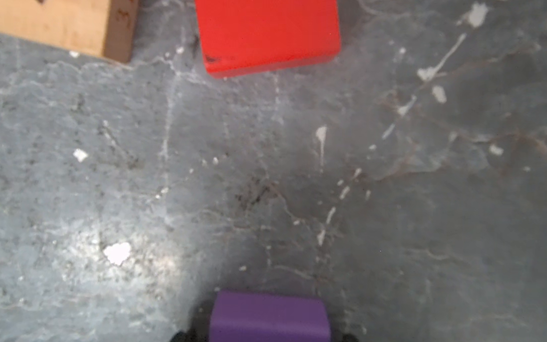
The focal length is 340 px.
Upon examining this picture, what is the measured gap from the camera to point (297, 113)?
9.0 centimetres

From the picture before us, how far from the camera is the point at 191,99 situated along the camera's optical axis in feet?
0.292

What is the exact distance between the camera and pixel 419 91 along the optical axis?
0.089 m

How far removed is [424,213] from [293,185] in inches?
1.46

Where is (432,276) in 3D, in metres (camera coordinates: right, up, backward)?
(0.045, -0.028, -0.097)

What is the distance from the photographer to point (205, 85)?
8.8cm

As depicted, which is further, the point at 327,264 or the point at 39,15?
the point at 327,264

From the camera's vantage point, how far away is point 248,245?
9.6 centimetres

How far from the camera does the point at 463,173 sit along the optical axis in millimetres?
93

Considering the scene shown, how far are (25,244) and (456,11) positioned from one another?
13.1 cm

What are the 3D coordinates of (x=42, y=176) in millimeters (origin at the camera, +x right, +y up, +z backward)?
(-64, -1, -92)

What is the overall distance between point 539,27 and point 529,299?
0.228 feet

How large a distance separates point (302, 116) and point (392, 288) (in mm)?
52

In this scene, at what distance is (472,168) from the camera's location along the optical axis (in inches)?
3.63

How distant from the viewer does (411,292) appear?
0.098 meters

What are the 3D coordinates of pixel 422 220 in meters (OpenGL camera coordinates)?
(0.041, -0.013, -0.095)

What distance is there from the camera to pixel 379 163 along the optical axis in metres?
0.092

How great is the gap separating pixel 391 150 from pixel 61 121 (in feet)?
0.294

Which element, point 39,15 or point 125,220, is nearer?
point 39,15

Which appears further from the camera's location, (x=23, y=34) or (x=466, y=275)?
(x=466, y=275)

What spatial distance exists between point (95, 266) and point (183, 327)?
0.030 metres
